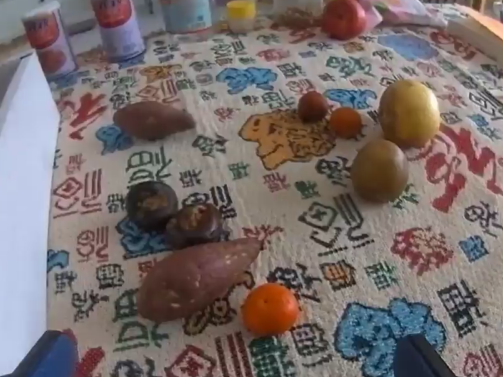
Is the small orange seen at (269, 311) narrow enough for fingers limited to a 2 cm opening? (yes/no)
no
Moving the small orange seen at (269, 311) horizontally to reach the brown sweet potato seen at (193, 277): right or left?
left
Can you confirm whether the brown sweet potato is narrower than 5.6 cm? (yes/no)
yes
